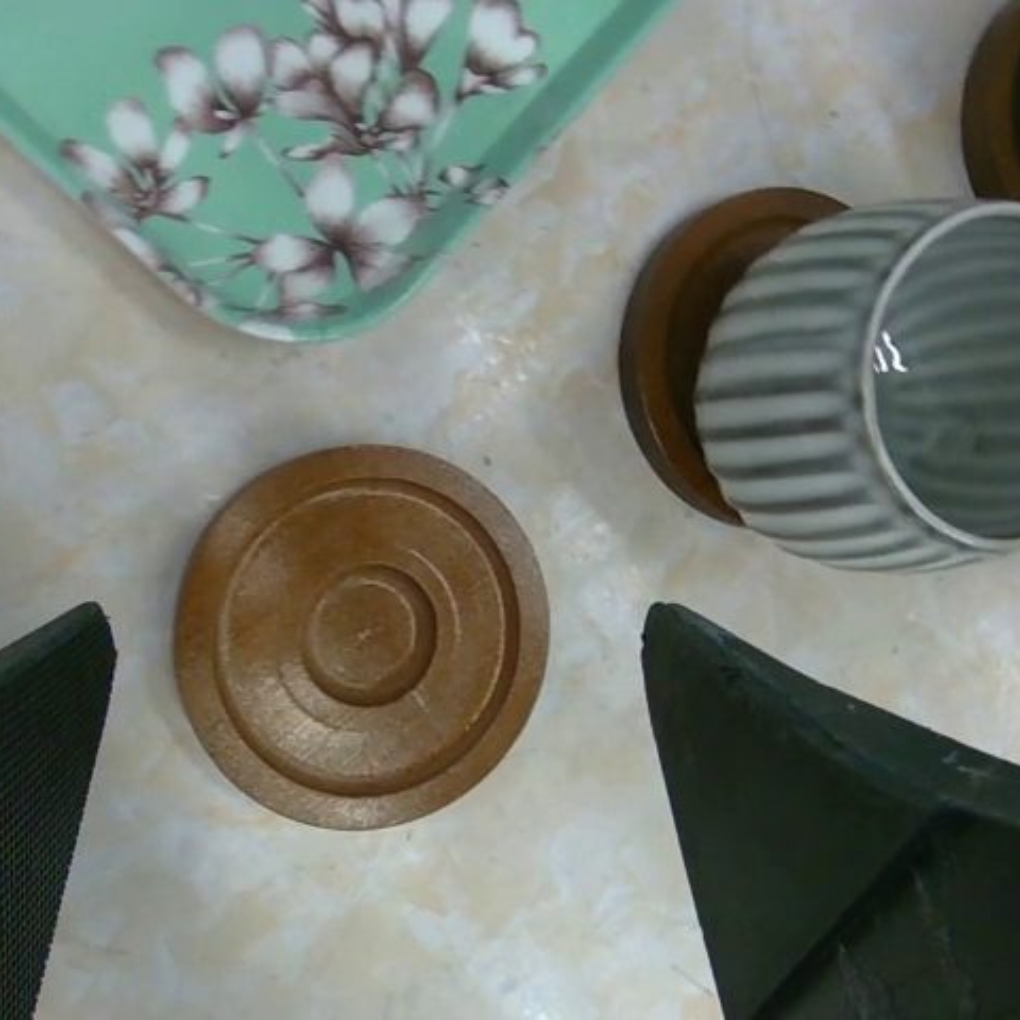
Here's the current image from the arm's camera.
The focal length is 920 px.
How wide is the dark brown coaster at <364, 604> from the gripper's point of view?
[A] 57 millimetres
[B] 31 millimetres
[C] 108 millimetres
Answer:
C
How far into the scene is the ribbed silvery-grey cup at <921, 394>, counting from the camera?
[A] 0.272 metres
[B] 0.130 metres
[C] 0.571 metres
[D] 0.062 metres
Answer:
A
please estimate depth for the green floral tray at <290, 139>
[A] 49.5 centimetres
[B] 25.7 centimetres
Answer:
B
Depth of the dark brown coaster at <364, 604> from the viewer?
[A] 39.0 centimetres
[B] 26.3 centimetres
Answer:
B
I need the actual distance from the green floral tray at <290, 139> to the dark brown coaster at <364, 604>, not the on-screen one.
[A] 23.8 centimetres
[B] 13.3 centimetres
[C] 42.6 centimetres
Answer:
B
